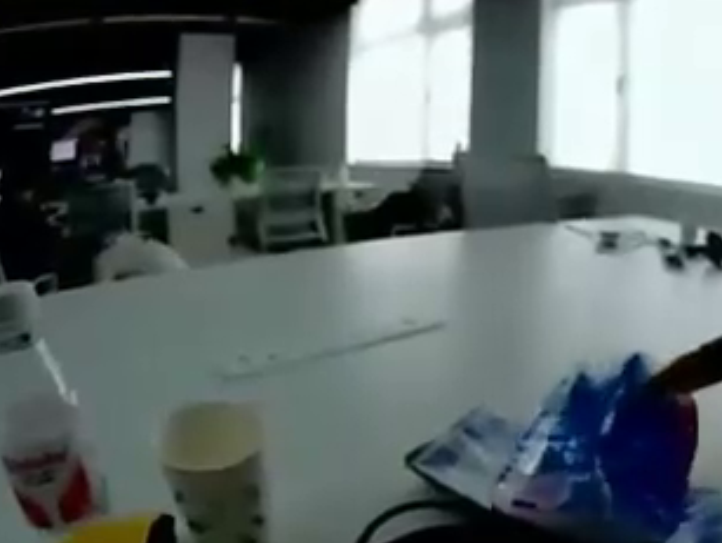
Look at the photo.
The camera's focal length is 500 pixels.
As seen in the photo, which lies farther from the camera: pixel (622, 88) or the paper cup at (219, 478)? pixel (622, 88)
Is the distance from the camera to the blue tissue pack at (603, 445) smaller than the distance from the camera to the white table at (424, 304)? yes
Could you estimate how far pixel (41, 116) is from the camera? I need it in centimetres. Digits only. 268.7
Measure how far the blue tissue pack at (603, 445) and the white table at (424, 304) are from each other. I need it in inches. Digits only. 19.7
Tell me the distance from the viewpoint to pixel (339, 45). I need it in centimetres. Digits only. 469.2
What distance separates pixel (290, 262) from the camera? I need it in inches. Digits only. 41.8
